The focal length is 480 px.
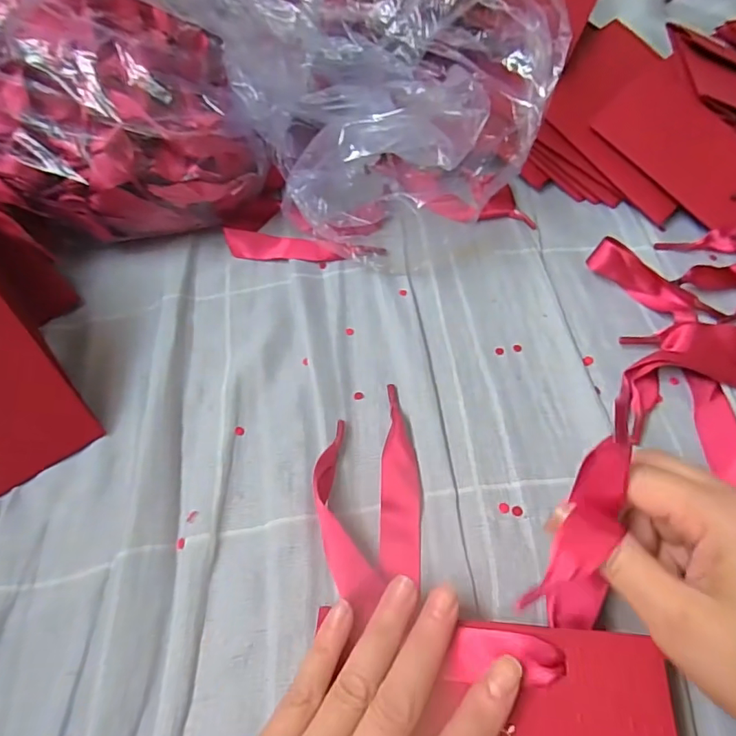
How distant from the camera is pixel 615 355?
0.29 meters

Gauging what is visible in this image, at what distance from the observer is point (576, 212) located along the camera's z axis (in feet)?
1.18

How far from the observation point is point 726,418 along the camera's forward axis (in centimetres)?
25.8

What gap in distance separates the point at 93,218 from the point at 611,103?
1.216ft

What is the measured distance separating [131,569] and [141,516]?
2.6cm

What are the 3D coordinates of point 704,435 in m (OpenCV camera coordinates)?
(0.177, 0.035, 0.254)

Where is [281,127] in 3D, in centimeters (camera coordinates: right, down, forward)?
(-5.8, -16.2, 32.5)

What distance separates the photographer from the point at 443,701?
0.620ft

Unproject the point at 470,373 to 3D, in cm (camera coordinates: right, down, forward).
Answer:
(6.1, 0.3, 29.0)

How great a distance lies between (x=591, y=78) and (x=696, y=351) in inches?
8.27

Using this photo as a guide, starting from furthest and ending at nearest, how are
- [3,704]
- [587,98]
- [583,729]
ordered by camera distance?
[587,98]
[3,704]
[583,729]

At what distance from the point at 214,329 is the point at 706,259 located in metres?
0.33

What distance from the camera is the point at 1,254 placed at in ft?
0.91

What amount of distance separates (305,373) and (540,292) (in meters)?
0.16

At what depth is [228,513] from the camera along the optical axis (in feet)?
0.82

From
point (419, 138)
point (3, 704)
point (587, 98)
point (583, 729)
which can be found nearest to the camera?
point (583, 729)

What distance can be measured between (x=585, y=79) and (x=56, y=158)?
366 millimetres

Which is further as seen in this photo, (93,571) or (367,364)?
(367,364)

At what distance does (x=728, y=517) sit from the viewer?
168 millimetres

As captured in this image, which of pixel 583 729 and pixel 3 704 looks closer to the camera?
pixel 583 729

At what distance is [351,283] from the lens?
0.33 m

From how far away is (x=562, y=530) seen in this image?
196 millimetres

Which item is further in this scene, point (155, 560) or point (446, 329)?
point (446, 329)
